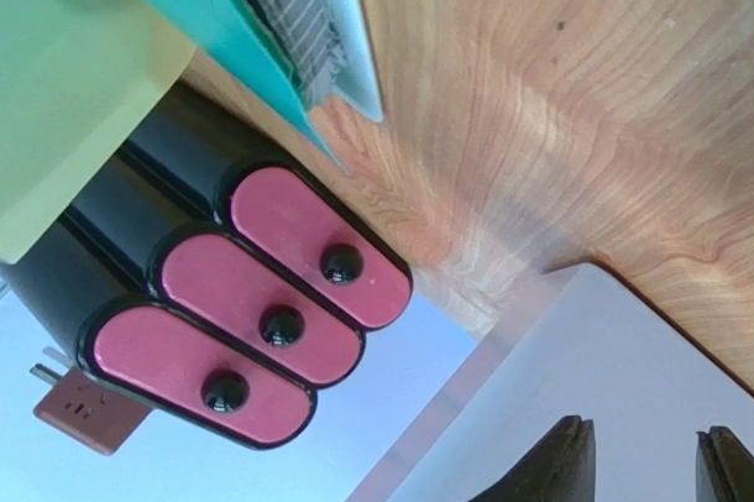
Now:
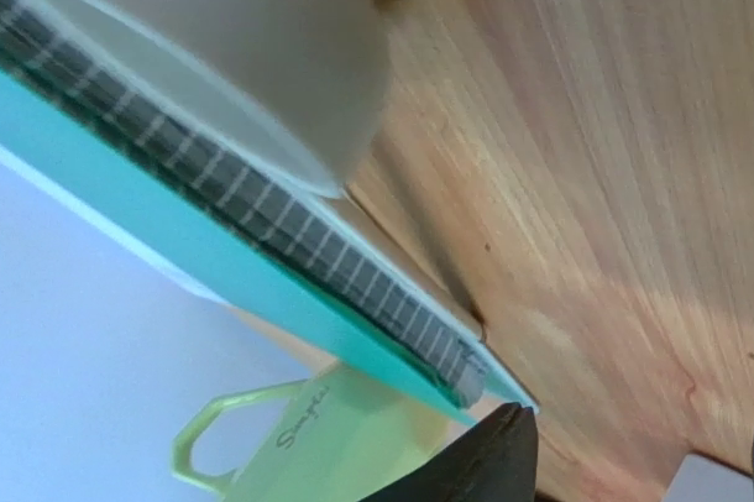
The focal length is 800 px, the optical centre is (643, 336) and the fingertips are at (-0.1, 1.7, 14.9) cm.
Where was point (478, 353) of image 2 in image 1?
[345, 38]
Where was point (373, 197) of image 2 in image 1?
out of view
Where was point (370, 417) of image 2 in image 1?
[84, 20]
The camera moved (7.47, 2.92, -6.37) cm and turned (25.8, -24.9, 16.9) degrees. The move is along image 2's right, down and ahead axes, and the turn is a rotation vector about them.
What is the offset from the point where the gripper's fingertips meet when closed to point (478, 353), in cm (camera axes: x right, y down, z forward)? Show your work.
Match in image 1: (345, 38)
Lens distortion: small
With the camera's turn undone = (345, 38) rotated by (-25.8, 24.9, -16.9) degrees = (697, 457)
Shift in x = 697 - 478 = 219 px
Pixels from centre = 697 - 643 = 54 px
Depth = (focal length * move right - pixels from centre * move ahead) / shift = (800 * 7.47 - 54 * (-6.37)) / 219 = (5976 - (-343.98)) / 219 = 6319.98 / 219 = 28.9 cm
Right of the camera = (x - centre x) * depth / focal length = (478 - 643) * 28.9 / 800 = -6.0 cm
Down from the camera = (y - centre y) * depth / focal length = (353 - 336) * 28.9 / 800 = 0.6 cm
From the fingertips = (right, down, depth) - fingertips = (-6.0, 0.6, 28.9) - (-0.1, 1.7, 14.9) = (-5.9, -1.1, 14.0) cm
Between the fingers? no
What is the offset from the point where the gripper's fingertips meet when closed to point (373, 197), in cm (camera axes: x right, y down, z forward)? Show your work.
Match in image 1: out of view, so can't triangulate
Depth: about 20.1 cm
Right of the camera = (x - centre x) * depth / focal length = (373 - 643) * 20.1 / 800 = -6.8 cm
Down from the camera = (y - centre y) * depth / focal length = (197 - 336) * 20.1 / 800 = -3.5 cm
From the fingertips = (right, down, depth) - fingertips = (-6.8, -3.5, 20.1) - (-0.1, 1.7, 14.9) = (-6.7, -5.2, 5.2) cm
Between the fingers? no
